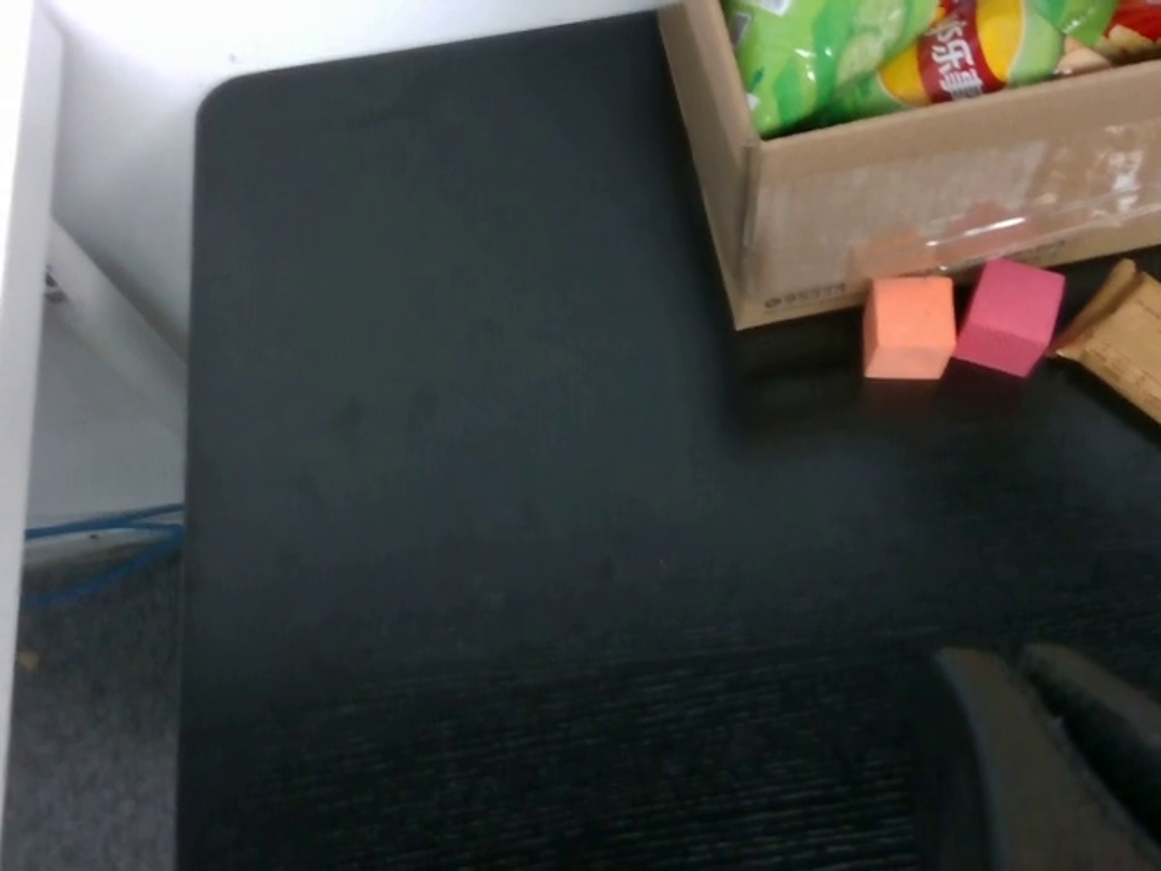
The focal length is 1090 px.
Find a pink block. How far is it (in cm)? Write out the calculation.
Position in the image: (1009, 325)
Opposite edges: (996, 369), (1026, 265)
Span in the image = √((1026 - 996)² + (369 - 265)²) = 108 px
Real span ≈ 5.0 cm
Depth = focal length × real span / span in the image = 1090 × 5.0 / 108 = 50.5 cm
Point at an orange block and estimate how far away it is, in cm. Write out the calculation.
Position in the image: (909, 318)
Opposite edges: (909, 278), (909, 378)
Span in the image = 378 - 278 = 100 px
Real span ≈ 4.8 cm
Depth = focal length × real span / span in the image = 1090 × 4.8 / 100 = 52.3 cm
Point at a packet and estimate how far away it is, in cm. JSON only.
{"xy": [1114, 336], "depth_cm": 51.5}
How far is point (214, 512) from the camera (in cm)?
54.5
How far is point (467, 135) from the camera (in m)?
0.63
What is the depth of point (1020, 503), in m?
0.50
